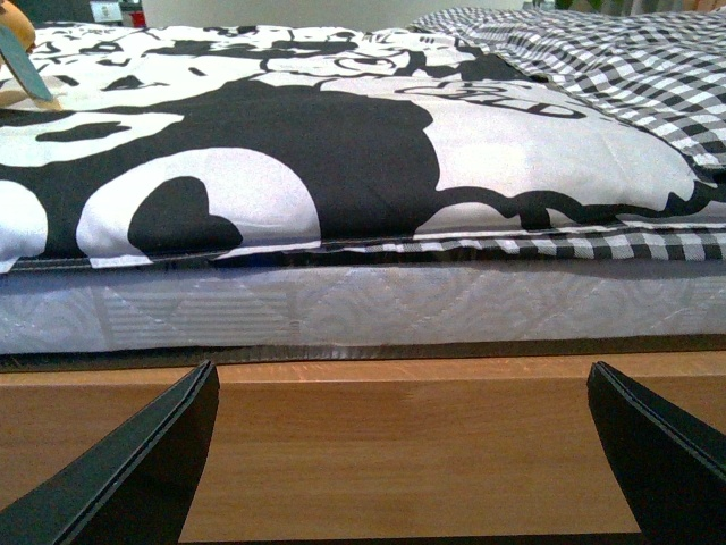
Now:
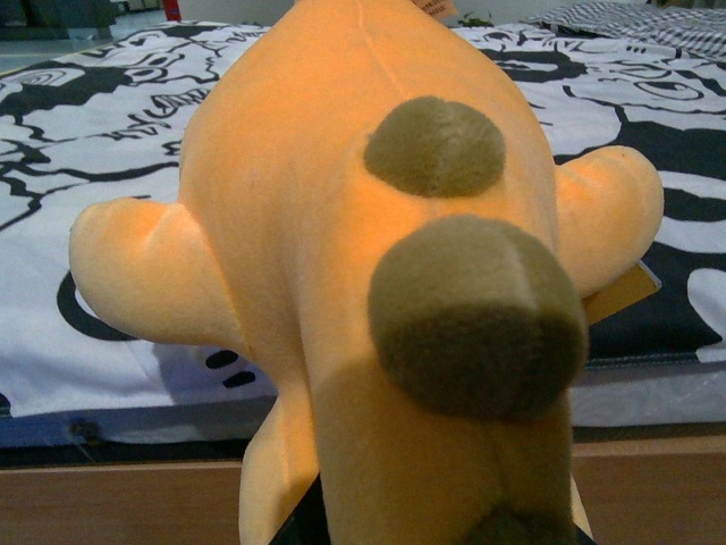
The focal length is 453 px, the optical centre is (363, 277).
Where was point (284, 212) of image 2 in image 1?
out of view
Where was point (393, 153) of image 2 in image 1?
out of view
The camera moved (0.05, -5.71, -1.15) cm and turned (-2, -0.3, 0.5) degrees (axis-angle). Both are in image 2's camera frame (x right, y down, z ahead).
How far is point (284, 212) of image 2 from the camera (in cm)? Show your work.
Match in image 1: out of view, so can't triangulate
Depth by eye ~ 8.4 cm
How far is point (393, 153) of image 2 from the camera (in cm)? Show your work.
Match in image 1: out of view, so can't triangulate
Depth by eye ~ 6.3 cm
